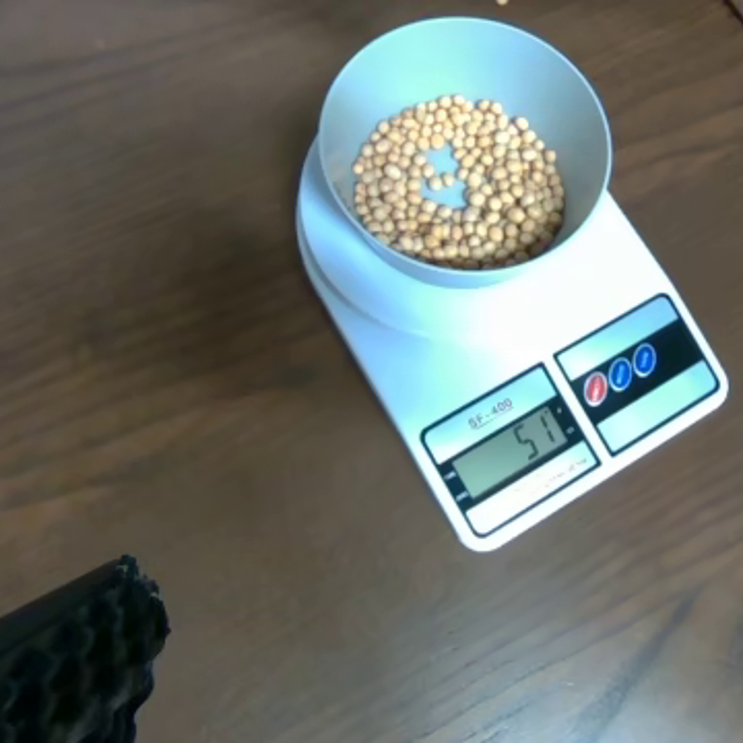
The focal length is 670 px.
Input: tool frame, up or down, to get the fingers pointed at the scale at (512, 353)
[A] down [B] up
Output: A
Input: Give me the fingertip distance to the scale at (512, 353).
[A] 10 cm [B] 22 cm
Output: B
